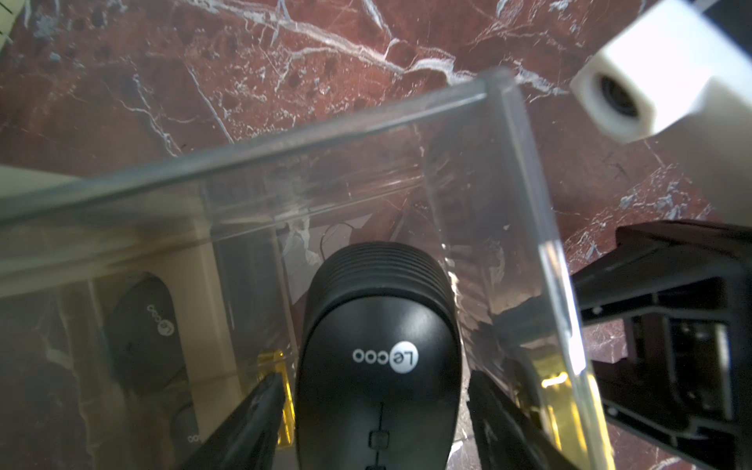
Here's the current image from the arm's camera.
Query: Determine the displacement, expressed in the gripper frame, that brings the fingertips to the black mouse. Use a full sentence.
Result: Along the gripper's own axes, the black mouse is offset from the fingertips by 0.1 centimeters right, 1.6 centimeters up and 0.6 centimeters back.
